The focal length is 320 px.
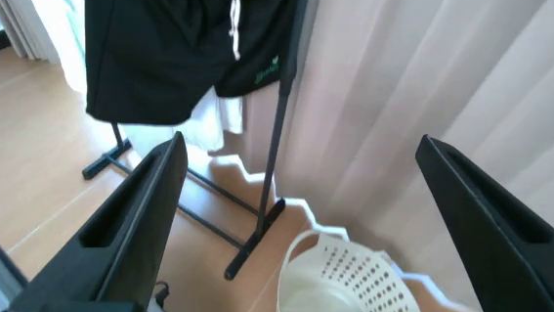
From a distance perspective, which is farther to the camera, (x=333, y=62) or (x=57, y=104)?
(x=57, y=104)

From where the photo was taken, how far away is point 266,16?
24.02 inches

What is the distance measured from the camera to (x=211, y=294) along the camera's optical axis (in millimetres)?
1104

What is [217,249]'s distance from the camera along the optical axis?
3.949ft

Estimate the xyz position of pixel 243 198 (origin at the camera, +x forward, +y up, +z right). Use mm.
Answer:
(1372, -183, -144)

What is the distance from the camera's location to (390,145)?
0.913 m

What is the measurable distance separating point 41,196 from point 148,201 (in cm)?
145.5

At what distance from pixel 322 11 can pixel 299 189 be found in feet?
2.525

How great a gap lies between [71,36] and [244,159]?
815mm

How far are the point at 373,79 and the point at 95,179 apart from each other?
117.2cm

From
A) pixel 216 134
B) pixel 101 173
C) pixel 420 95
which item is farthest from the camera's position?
pixel 101 173

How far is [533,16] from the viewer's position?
55.6cm

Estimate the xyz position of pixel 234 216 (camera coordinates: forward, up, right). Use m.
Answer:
(1.316, -0.254, -0.179)

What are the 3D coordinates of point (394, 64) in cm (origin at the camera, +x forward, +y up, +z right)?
(74.6, 21.8, 27.9)

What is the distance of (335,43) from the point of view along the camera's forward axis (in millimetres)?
787

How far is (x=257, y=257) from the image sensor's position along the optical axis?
1209 mm

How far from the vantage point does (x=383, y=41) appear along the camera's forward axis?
28.44 inches

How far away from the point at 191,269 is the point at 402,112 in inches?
35.15

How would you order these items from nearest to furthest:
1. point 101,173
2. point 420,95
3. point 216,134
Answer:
point 420,95 < point 216,134 < point 101,173

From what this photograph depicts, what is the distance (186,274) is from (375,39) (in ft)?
3.230

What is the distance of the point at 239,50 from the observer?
25.70 inches

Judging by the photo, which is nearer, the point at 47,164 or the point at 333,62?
the point at 333,62
